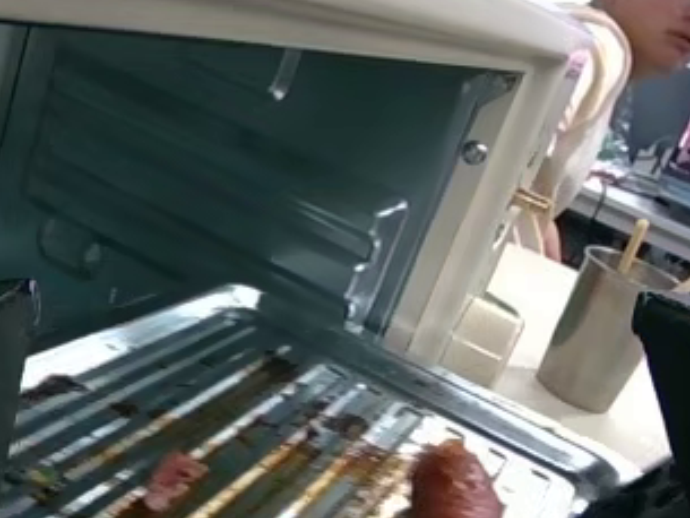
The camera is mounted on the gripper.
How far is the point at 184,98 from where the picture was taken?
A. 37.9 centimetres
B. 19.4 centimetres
A

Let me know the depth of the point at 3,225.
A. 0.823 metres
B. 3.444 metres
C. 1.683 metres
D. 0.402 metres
D

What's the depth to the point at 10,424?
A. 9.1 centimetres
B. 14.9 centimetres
A

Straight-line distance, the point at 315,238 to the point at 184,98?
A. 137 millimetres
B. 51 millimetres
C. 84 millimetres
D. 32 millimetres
C

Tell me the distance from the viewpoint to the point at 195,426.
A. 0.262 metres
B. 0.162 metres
A

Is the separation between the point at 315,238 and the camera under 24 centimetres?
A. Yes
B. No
B

